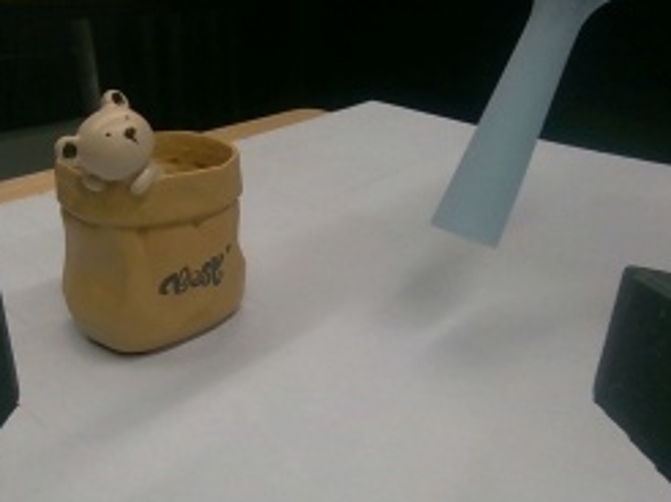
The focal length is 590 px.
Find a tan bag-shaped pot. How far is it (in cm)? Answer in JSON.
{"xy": [151, 252], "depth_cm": 23.5}
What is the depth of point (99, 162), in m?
0.208
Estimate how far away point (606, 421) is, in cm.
22.9
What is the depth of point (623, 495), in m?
0.198
